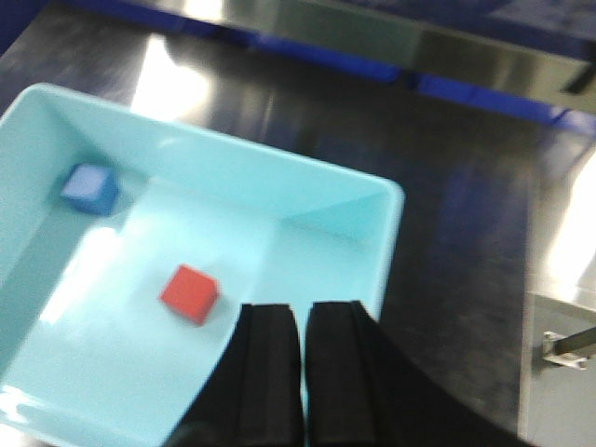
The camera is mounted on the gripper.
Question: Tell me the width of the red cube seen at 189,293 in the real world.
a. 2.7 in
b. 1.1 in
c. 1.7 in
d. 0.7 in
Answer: c

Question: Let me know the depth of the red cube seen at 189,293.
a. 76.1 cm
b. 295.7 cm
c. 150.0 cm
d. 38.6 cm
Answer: d

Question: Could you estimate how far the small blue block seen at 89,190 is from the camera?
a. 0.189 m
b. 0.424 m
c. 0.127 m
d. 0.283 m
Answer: b

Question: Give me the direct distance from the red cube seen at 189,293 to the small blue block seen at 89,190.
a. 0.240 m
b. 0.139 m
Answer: b

